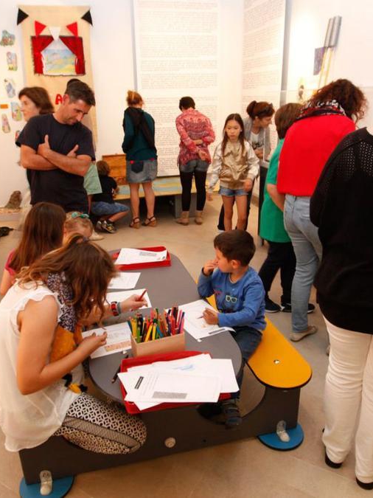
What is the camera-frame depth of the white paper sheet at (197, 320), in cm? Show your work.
Edges: (178, 306), (232, 329)
Physical span across the view: about 26.5 cm
Span in pixels = sqrt((232 - 178)^2 + (329 - 306)^2) = 59 px
Focal length: about 440 px
Distance = focal length * physical span / span in pixels = 440 * 26.5 / 59 = 197.6 cm
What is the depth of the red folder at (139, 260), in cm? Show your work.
Edges: (114, 260), (170, 256)
Physical span across the view: about 33.4 cm
Span in pixels = sqrt((170 - 114)^2 + (260 - 256)^2) = 56 px
Distance = focal length * physical span / span in pixels = 440 * 33.4 / 56 = 262.4 cm
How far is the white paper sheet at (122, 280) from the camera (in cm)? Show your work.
Edges: (107, 288), (140, 273)
Physical span across the view: about 19.9 cm
Span in pixels = sqrt((140 - 107)^2 + (288 - 273)^2) = 36 px
Distance = focal length * physical span / span in pixels = 440 * 19.9 / 36 = 243.2 cm
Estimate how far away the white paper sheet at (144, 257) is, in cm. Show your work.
Edges: (117, 256), (167, 256)
Physical span across the view: about 30.5 cm
Span in pixels = 167 - 117 = 50 px
Distance = focal length * physical span / span in pixels = 440 * 30.5 / 50 = 268.4 cm
